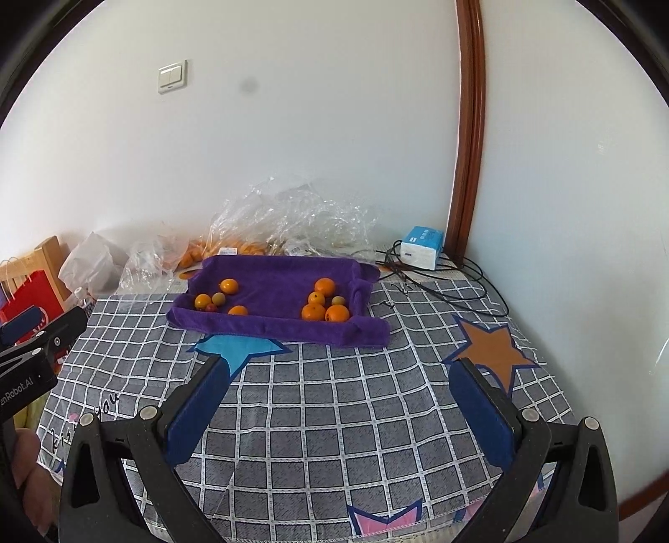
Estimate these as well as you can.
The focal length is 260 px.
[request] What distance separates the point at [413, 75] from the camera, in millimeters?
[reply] Approx. 491 millimeters
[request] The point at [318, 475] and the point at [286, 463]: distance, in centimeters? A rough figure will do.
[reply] Approx. 4 centimeters
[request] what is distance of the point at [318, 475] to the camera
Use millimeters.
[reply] Approx. 223 millimeters
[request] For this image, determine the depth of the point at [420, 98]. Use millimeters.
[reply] Approx. 529 millimeters
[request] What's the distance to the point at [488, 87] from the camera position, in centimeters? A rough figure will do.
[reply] Approx. 44 centimeters
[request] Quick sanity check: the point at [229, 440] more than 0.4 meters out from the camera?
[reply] Nope
